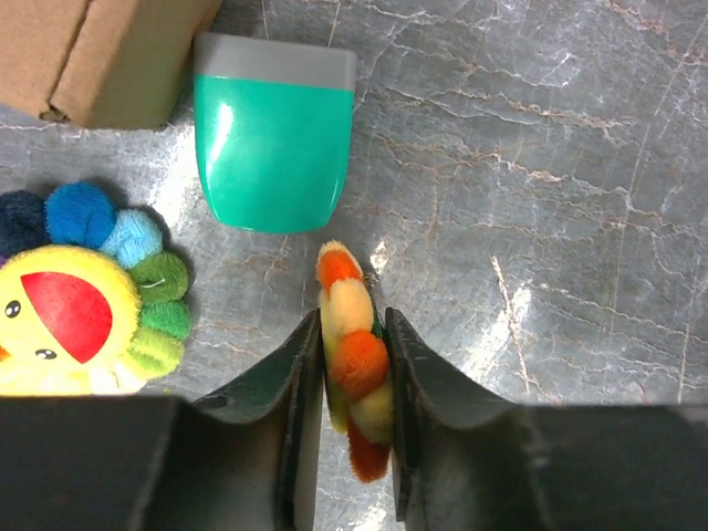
The range from the camera to the plush toy @ [356, 371] is 10 cm.
For point [664, 251] versus point [412, 366], closer to the camera is point [412, 366].
The distance separating the plush toy @ [356, 371] and point [196, 260] is roughly 7 cm.
Straight-line distance, point [412, 366] to point [624, 262]: 13 cm.
The additional distance from the camera to point [687, 232], beyond point [196, 260], is 3 cm.
